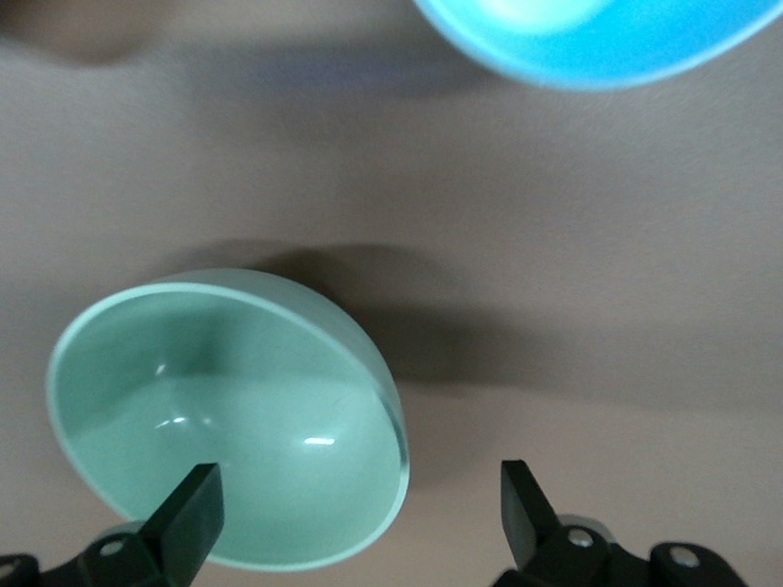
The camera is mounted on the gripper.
1. If the gripper moves 4 cm in the direction it points, is it still short of the green bowl @ (233, 367), or not?
A: Yes
B: No
A
2. right of the claw: the blue bowl @ (558, 43)?
A: No
B: Yes
B
3. Left or right: where is the green bowl @ (233, 367) relative to the jaws?
A: right
B: left
B
4. In the gripper's own coordinates, how far up or down is the green bowl @ (233, 367) from its approach axis (centimeters)?
up 1.9 cm
